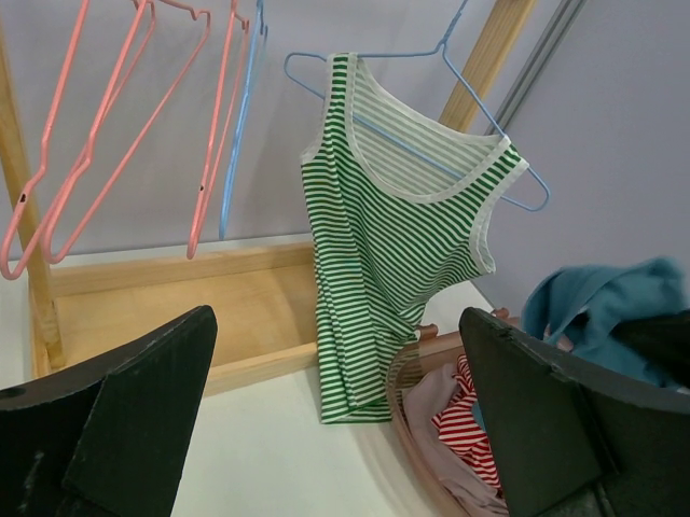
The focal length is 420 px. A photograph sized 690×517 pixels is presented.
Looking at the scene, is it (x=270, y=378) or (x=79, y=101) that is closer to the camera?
(x=79, y=101)

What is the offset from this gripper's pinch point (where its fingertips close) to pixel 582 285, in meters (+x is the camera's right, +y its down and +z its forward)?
(0.227, 0.003, 0.248)

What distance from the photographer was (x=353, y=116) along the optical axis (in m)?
0.573

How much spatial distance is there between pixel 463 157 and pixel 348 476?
45.5 centimetres

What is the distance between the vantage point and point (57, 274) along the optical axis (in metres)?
0.607

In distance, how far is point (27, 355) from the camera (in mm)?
555

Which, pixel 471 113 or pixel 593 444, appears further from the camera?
pixel 471 113

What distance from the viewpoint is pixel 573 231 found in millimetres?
860

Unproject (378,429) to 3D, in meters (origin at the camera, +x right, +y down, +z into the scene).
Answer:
(0.050, 0.256, 0.644)

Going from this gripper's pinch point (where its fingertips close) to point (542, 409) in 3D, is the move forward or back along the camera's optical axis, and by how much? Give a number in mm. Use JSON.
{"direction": "back", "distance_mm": 59}

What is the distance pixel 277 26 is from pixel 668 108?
0.655m

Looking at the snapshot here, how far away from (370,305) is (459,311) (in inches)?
11.45

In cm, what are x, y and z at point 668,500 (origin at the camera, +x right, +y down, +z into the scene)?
(4.6, 3.4, 6.0)

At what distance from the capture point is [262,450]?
1.854 feet

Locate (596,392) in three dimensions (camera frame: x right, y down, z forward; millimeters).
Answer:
(44, 23, 74)

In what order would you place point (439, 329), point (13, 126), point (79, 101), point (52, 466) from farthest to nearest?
point (439, 329) → point (79, 101) → point (13, 126) → point (52, 466)

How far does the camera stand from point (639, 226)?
756mm

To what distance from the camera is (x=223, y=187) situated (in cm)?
74.6

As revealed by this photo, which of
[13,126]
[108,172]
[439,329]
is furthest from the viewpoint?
[439,329]

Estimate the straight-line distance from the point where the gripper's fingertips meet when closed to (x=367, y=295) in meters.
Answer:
0.552

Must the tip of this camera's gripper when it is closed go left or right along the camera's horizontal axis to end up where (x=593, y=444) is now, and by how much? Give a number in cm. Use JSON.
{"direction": "right", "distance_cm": 4.5}

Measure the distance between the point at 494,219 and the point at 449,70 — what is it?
378 millimetres

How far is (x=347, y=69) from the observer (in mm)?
544

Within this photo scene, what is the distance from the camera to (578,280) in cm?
40.4

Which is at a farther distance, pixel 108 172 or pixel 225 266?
pixel 225 266

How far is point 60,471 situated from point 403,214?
0.556m

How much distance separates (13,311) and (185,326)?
63.9 cm
